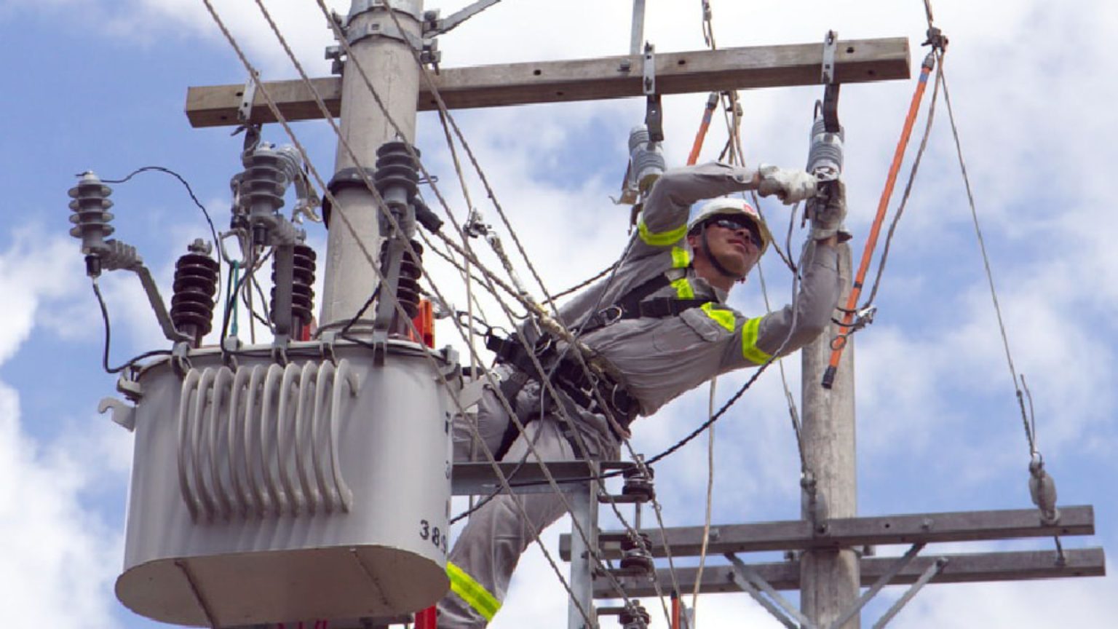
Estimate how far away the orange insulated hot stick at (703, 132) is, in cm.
1222.7
